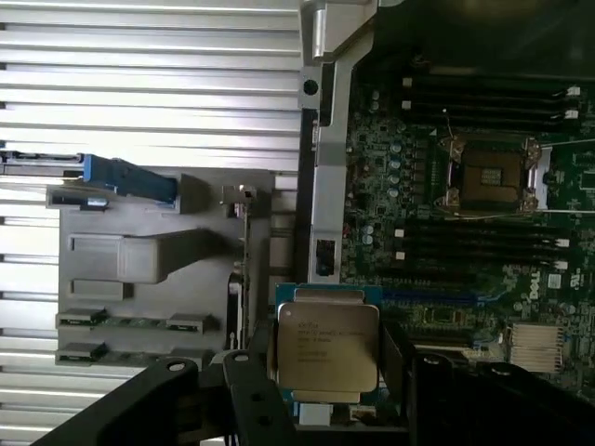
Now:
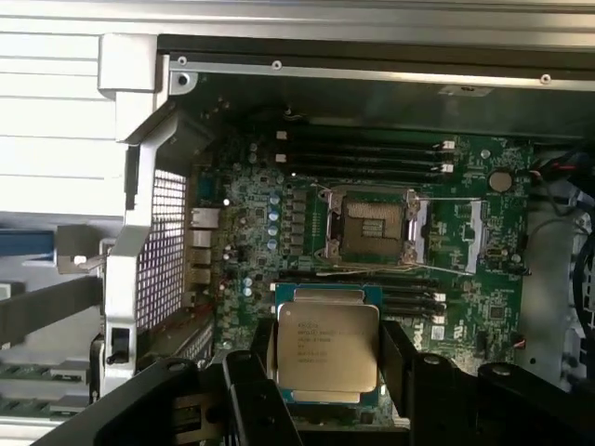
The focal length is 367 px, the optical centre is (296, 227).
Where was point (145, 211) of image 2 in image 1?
[340, 127]
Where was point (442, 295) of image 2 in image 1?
[566, 241]
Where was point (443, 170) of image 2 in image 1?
[567, 117]
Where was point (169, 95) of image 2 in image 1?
[378, 6]
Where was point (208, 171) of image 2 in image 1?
hidden
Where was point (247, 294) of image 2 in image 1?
[368, 242]
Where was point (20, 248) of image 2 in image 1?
[157, 189]
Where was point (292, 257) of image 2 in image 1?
[411, 206]
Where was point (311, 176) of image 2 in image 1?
[430, 125]
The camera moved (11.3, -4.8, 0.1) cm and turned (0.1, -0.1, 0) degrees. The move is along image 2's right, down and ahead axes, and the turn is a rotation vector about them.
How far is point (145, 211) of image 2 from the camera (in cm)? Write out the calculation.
Same point in image 1: (340, 127)
Lens distortion: small
Corrected for the turn = (340, 127) rotated by (-0.1, 0.1, 0) degrees = (341, 128)
Disparity in x = 341 - 145 = 196 px
Pixels from centre = 341 - 296 = 45 px
Depth = (focal length * move right - pixels from centre * move ahead) / disparity = (367 * 11.3 - 45 * 0.1) / 196 = (4147.1 - 4.5) / 196 = 4142.6 / 196 = 21.1 cm
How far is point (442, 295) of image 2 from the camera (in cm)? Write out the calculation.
Same point in image 1: (566, 241)
Lens distortion: small
Corrected for the turn = (566, 241) rotated by (-0.1, 0.1, 0) degrees = (567, 242)
Disparity in x = 567 - 442 = 125 px
Pixels from centre = 567 - 296 = 271 px
Depth = (focal length * move right - pixels from centre * move ahead) / disparity = (367 * 11.3 - 271 * 0.1) / 125 = (4147.1 - 27.1) / 125 = 4120 / 125 = 33.0 cm
